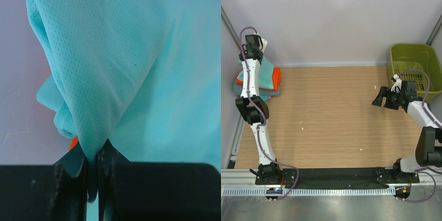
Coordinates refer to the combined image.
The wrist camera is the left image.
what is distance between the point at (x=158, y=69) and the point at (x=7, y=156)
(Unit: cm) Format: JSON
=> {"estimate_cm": 21.2}
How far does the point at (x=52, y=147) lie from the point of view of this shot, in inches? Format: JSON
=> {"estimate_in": 11.3}
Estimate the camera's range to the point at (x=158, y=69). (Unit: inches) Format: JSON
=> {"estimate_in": 7.2}
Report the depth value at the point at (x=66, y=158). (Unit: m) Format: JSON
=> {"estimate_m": 0.086}
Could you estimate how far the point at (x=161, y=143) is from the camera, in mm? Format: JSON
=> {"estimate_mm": 194}
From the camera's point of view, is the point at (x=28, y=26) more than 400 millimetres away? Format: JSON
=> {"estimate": false}
